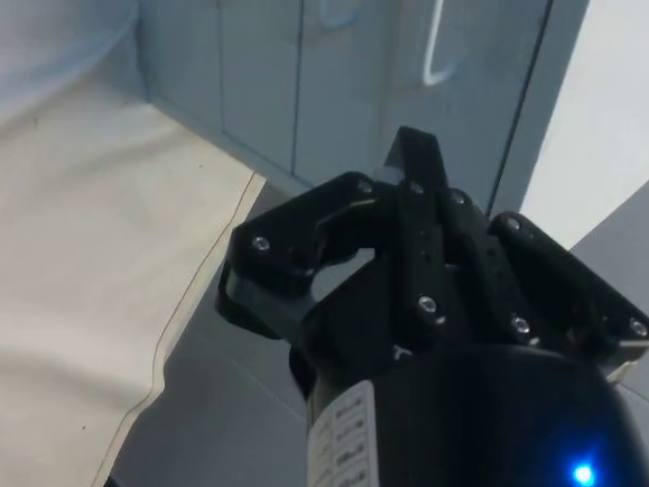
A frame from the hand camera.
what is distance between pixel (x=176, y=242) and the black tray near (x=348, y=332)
I don't see any black tray in this image.
